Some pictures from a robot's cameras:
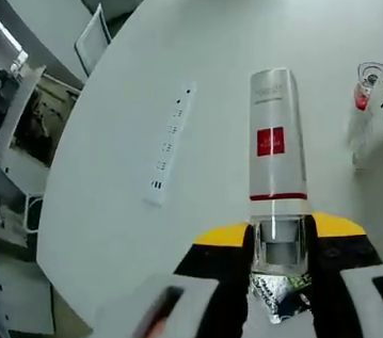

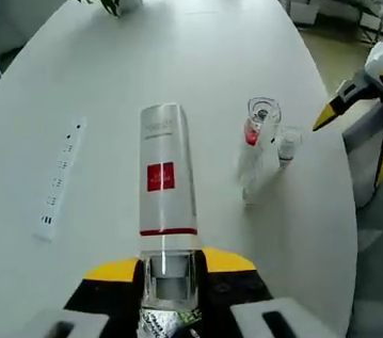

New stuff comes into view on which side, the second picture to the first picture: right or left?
left
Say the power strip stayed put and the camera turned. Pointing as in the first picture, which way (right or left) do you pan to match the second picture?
right
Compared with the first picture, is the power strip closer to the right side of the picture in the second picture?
no
